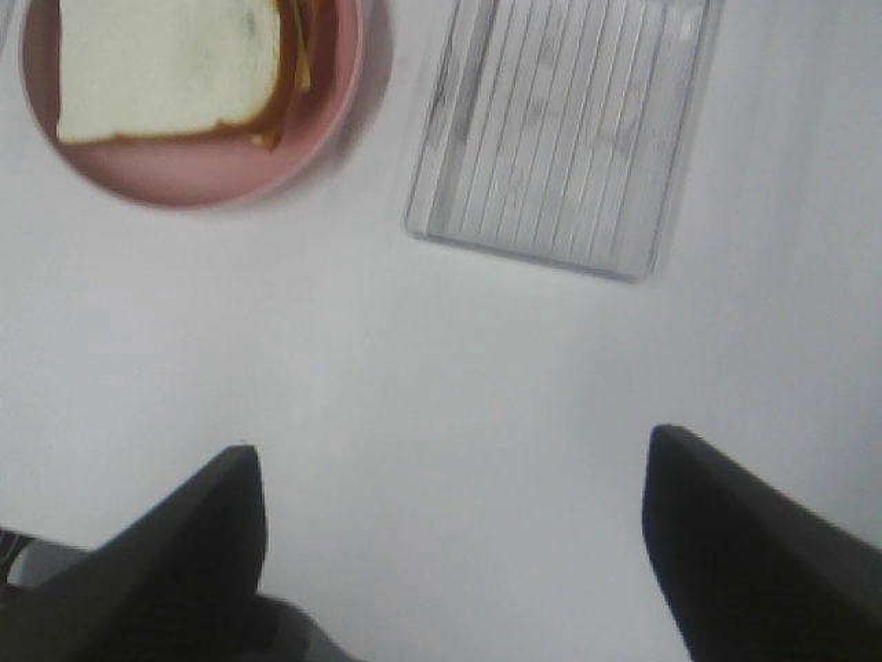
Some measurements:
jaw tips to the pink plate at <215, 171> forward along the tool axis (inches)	12.4
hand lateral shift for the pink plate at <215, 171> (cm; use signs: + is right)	-12.8
